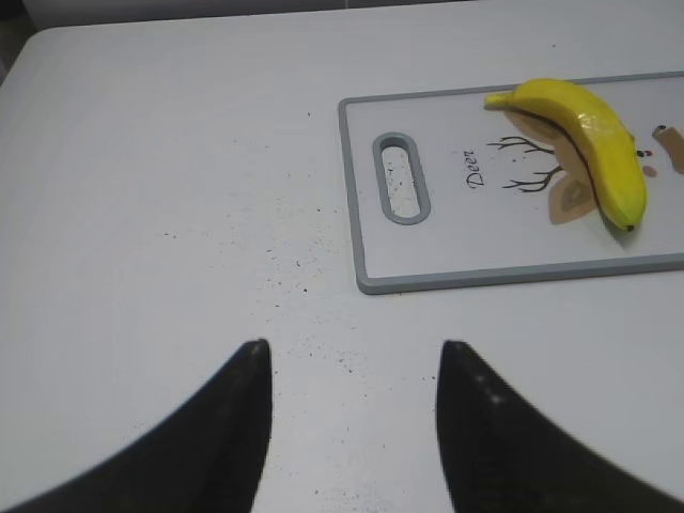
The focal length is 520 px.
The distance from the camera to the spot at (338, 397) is 0.338 m.
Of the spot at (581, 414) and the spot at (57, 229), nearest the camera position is the spot at (581, 414).
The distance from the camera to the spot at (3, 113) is 0.526 m.
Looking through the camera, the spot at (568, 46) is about 0.559 m away.
